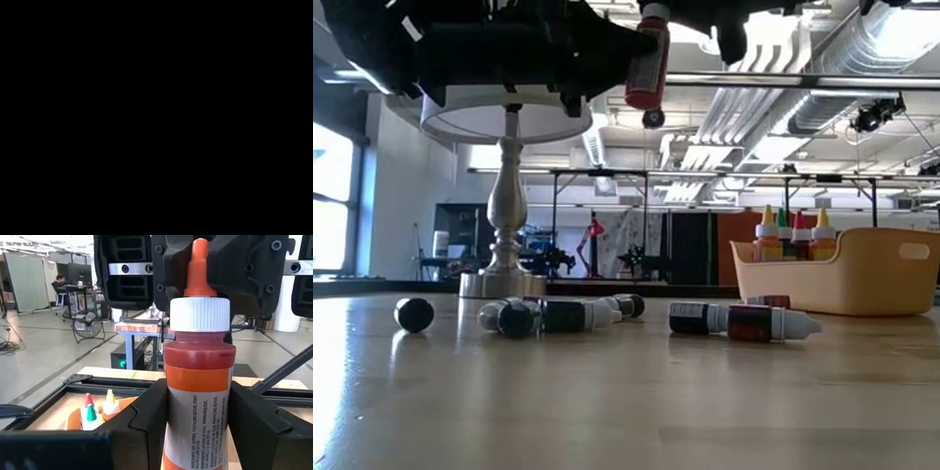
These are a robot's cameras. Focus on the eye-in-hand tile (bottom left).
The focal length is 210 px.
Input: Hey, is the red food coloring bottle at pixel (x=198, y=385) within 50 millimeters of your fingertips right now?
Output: yep
